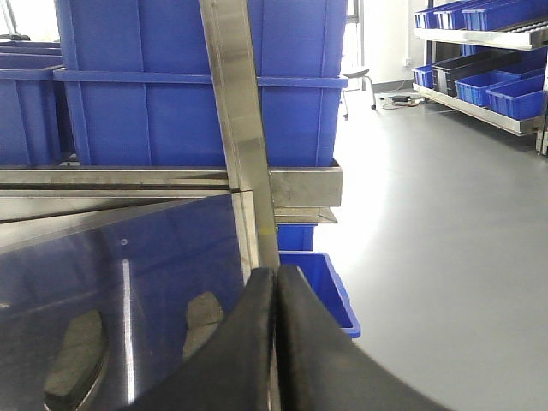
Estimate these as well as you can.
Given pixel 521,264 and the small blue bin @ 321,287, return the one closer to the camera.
the small blue bin @ 321,287
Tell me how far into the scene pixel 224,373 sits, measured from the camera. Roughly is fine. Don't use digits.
sixty-nine millimetres
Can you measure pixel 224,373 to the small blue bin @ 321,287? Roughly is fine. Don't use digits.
one thousand two hundred seventy-three millimetres
